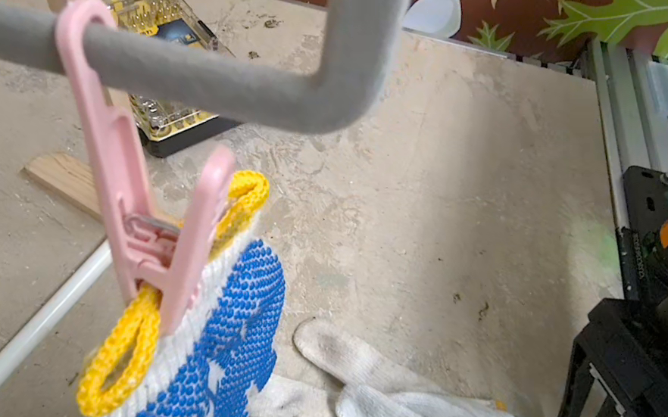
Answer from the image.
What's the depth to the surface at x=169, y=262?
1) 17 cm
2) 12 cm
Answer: 2)
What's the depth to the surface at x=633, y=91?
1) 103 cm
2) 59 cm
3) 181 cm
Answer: 2)
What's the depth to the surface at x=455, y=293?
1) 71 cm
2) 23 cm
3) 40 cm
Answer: 3)
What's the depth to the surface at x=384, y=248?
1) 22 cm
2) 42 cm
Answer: 2)
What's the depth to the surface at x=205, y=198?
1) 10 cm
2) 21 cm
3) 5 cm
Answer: 1)
